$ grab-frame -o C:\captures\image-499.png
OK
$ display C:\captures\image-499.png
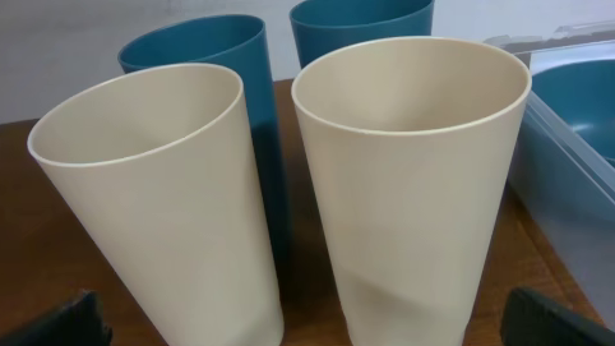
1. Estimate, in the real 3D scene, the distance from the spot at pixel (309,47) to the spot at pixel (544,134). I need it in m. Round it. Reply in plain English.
Straight line: 0.15 metres.
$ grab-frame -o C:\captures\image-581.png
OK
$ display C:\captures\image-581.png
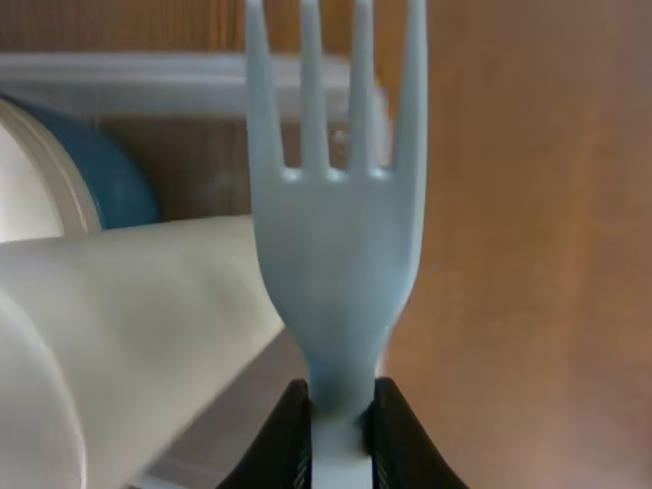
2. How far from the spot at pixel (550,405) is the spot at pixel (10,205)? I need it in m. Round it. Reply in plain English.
Around 0.30 metres.
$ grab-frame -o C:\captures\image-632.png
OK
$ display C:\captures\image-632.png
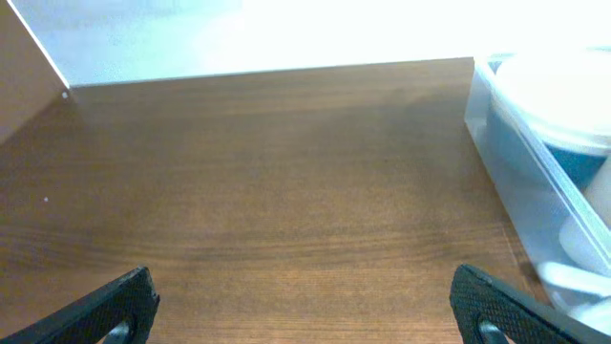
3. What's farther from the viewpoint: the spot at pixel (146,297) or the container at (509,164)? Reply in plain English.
Probably the container at (509,164).
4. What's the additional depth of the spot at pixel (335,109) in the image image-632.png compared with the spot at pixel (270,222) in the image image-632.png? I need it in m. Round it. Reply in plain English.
It's 0.15 metres deeper.
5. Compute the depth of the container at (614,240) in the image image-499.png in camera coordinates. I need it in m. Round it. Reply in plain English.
Looks like 0.20 metres.
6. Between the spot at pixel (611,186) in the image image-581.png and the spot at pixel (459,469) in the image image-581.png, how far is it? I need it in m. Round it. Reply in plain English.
Somewhere around 0.18 metres.
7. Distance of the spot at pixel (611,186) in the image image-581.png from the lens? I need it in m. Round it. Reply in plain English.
That's 0.20 metres.
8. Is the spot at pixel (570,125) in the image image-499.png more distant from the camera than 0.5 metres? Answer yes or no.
no
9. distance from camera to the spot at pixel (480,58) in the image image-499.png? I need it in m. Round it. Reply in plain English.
About 0.18 metres from the camera.
